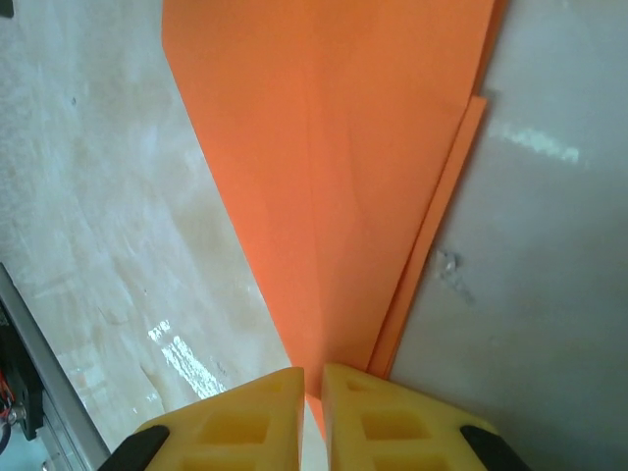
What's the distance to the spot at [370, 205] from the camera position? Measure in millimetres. 78 mm.
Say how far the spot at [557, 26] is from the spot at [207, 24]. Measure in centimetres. 8.2 cm.
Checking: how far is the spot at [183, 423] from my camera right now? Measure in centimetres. 6.5 cm.
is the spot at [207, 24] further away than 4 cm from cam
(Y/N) Y.
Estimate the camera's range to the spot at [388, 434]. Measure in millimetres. 72 mm.
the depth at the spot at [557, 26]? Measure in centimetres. 5.4 cm.
